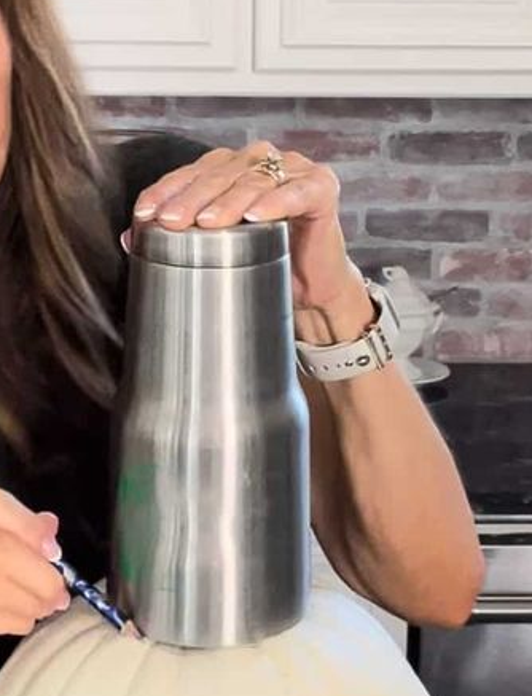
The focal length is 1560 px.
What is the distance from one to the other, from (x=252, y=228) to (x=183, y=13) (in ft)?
4.92

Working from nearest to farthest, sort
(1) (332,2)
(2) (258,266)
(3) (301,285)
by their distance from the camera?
(2) (258,266)
(3) (301,285)
(1) (332,2)

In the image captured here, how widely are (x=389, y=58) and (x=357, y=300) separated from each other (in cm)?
120

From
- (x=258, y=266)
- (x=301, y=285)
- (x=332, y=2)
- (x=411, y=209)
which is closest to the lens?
(x=258, y=266)

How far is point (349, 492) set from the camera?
1074mm

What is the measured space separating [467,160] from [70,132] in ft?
4.67

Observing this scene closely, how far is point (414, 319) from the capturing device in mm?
2291

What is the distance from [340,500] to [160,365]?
473 millimetres

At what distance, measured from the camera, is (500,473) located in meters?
2.02

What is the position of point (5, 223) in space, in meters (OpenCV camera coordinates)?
(-0.18, -0.09, 1.12)

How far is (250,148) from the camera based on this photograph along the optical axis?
2.80 feet

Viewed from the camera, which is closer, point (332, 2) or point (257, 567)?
point (257, 567)

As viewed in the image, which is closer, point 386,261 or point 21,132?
point 21,132

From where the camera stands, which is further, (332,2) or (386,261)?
(386,261)

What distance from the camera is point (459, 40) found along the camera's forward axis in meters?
2.11

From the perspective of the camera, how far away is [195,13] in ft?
6.88

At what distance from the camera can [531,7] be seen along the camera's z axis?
2102 mm

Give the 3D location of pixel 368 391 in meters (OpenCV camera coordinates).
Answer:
(0.07, 0.03, 1.02)

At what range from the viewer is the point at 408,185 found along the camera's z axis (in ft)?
8.05

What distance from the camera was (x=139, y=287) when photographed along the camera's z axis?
65 cm

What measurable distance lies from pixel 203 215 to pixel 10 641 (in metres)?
0.53

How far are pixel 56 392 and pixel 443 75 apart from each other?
45.6 inches

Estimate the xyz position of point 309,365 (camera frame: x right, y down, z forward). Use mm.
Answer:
(28, 11, 1008)
